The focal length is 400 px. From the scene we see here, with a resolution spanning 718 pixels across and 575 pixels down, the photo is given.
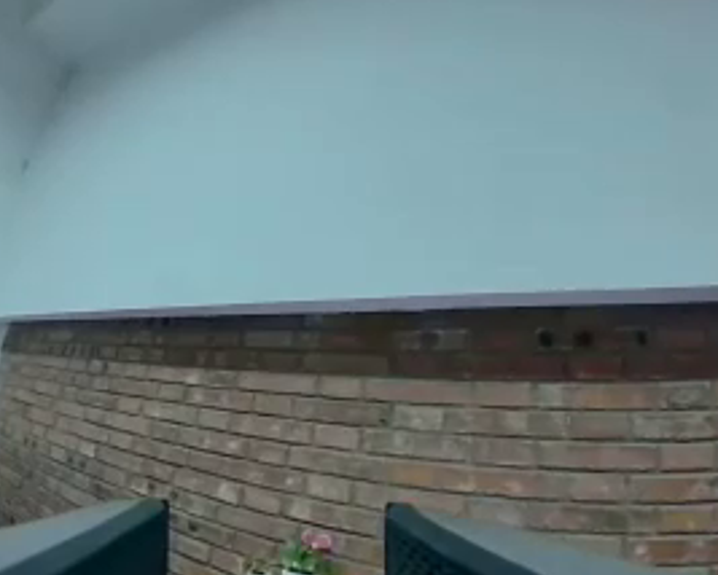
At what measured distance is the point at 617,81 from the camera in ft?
2.731

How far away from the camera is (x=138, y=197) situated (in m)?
1.271

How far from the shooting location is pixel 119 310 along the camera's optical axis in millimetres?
1117

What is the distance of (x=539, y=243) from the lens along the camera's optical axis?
0.771 meters

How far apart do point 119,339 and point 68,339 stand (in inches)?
13.93

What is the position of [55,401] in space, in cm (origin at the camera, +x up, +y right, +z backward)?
(-44.6, -117.8, -127.8)

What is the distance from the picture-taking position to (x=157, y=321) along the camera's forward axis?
4.012 feet

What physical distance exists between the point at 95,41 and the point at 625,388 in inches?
113.71

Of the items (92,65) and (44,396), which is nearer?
(44,396)

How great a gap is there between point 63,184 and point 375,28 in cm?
151.2

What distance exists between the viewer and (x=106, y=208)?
1.332 m

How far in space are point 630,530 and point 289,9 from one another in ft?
5.922

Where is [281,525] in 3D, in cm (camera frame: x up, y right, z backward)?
(-55.9, -16.8, -85.0)

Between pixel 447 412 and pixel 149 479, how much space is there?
34.10 inches

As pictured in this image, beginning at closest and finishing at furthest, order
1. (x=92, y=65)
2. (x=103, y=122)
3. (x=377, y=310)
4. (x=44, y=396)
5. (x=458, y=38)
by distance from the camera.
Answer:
(x=377, y=310) → (x=458, y=38) → (x=44, y=396) → (x=103, y=122) → (x=92, y=65)

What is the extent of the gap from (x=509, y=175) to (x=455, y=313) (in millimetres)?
314

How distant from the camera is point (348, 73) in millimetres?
1112

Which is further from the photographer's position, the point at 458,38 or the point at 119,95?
the point at 119,95

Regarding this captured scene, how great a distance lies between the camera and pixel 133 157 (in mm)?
1380

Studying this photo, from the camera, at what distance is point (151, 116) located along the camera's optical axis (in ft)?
4.699

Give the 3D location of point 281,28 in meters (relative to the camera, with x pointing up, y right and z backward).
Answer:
(0.938, -0.250, -1.320)

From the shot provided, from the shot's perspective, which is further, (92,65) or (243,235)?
(92,65)

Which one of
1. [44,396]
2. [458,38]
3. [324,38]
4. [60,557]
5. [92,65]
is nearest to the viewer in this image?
[60,557]
